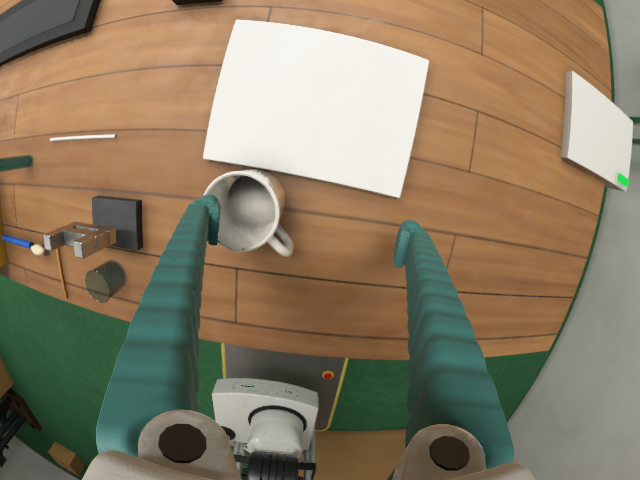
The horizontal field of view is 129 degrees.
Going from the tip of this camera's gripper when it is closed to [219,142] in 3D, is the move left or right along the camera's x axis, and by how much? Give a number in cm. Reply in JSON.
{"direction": "left", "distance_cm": 12.4}

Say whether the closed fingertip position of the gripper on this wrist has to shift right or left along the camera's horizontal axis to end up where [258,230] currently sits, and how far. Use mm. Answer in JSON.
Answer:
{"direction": "left", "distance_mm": 71}

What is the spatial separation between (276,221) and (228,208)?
0.389 ft

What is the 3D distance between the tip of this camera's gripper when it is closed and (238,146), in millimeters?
157

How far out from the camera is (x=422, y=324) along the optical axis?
0.113m

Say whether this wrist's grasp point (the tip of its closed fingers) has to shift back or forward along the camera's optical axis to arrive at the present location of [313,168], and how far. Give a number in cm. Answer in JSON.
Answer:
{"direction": "forward", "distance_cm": 6.5}

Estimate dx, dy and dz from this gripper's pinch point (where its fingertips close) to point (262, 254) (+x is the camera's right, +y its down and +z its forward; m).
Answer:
(-0.073, 0.035, 0.112)

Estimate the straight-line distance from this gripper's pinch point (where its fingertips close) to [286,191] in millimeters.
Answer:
108

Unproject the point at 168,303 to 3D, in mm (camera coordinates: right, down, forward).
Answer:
(-55, 23, 92)

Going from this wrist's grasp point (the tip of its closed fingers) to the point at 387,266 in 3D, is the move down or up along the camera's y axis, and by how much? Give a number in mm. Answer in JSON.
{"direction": "down", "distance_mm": 54}

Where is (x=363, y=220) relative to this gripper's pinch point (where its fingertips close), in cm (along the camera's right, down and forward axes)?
(7.5, -1.5, 10.2)

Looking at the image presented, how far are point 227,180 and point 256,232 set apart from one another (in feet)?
0.263

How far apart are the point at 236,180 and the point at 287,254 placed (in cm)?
13.3

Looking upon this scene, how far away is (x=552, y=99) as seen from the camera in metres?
0.350

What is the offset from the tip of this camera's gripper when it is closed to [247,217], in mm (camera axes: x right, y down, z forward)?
(-91, -19, 89)

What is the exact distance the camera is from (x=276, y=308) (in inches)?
17.35

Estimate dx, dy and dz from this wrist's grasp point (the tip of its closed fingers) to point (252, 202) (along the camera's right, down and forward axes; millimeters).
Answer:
(-82, -39, 84)

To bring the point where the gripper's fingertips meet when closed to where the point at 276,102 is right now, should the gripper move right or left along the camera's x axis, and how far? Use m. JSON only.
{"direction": "left", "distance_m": 0.045}

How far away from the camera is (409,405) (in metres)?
0.091

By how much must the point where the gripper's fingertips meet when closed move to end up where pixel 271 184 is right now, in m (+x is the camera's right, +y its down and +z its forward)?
(-0.042, -0.049, 0.009)
